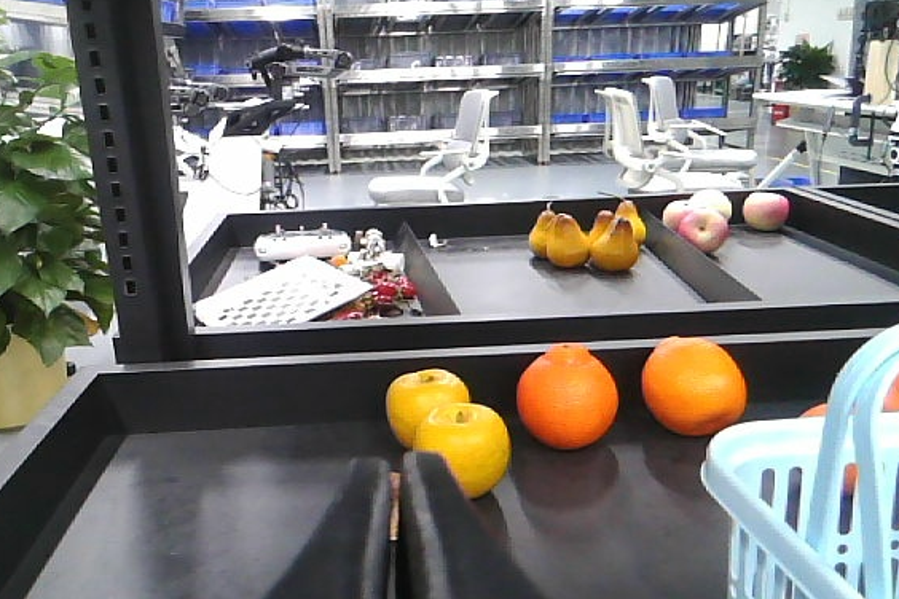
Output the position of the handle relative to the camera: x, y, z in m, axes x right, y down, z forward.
(0.183, 0.027, 0.312)
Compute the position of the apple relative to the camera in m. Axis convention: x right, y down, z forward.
(0.691, -0.193, 1.487)
